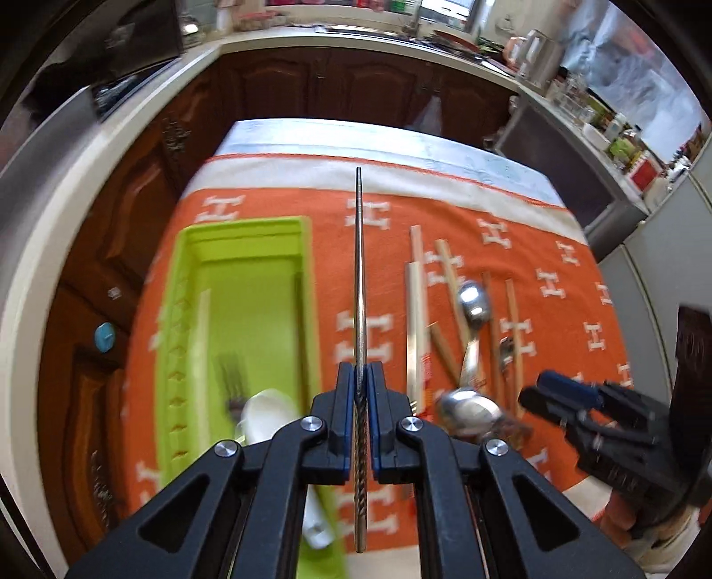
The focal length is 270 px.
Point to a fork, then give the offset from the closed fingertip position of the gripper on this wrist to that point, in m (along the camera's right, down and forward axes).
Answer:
(232, 379), offset (-0.100, 0.028, 0.072)

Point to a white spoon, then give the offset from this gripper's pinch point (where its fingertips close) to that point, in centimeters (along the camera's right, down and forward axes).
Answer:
(267, 419), offset (-6.5, 5.3, 5.5)

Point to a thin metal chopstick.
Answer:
(359, 267)

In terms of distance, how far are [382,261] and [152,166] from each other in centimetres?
47.1

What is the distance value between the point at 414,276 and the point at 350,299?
71 millimetres

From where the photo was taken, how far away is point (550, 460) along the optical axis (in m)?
0.200

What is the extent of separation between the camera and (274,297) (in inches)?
9.47

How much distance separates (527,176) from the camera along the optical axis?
453 mm

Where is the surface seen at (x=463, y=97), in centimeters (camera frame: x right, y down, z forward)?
(41.3, -77.5, 75.9)

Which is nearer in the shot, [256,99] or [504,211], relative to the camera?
[504,211]

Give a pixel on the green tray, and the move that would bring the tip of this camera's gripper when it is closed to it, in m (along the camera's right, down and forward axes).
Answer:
[187, 236], offset (-0.153, -0.095, 0.082)

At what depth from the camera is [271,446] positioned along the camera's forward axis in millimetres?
69

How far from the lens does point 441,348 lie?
9.45 inches

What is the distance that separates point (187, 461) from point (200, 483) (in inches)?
6.06

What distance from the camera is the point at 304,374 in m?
0.214

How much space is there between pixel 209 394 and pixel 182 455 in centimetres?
5.8

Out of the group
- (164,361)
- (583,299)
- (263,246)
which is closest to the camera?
(164,361)

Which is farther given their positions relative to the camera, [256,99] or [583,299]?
[256,99]

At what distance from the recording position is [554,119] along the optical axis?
1.871 ft

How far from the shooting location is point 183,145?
46.2 cm

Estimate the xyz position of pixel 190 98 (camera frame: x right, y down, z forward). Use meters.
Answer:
(-0.407, -0.505, 0.444)
